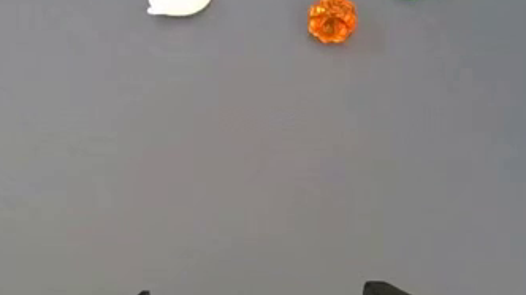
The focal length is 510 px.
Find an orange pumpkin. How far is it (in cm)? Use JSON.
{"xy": [331, 19], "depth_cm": 25.3}
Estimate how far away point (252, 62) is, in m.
0.258
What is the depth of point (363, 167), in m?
0.243
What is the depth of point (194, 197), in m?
0.247
